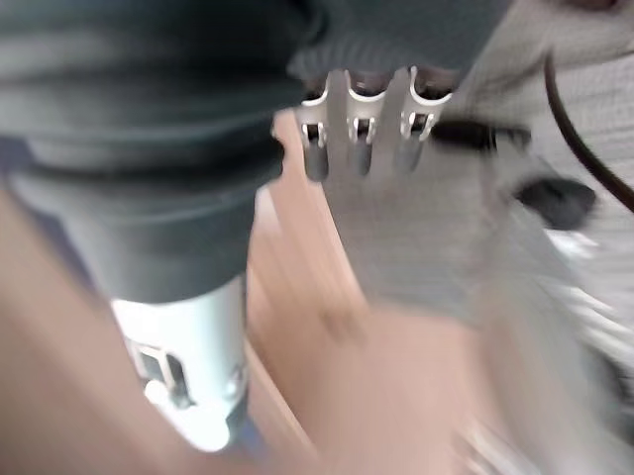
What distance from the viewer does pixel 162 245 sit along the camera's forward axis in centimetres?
8.6

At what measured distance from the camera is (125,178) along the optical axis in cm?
7.1

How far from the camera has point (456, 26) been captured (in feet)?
0.222

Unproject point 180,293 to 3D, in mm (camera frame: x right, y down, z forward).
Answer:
(-38, 13, 97)

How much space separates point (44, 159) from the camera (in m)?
0.070

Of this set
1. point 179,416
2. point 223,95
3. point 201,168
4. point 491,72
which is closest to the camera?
point 223,95

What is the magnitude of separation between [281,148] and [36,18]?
57 millimetres

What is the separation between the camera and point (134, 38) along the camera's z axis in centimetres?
5.1

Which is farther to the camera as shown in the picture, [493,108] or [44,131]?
[493,108]

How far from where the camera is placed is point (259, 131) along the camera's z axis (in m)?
0.083

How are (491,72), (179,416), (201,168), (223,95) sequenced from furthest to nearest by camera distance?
(491,72)
(179,416)
(201,168)
(223,95)

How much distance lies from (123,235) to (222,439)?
0.118 meters

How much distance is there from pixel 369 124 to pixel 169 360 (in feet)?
0.438

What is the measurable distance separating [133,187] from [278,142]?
0.042 m

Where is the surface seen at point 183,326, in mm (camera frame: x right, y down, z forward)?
(-40, 25, 105)

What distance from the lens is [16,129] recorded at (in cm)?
6.3

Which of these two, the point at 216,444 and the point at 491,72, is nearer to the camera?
the point at 216,444

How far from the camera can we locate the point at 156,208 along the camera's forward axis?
7.4 cm

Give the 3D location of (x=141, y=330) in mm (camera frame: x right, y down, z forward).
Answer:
(-54, 26, 106)

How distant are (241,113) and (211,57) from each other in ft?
0.050

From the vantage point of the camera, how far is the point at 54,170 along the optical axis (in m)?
0.071

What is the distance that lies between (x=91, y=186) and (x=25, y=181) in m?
0.015
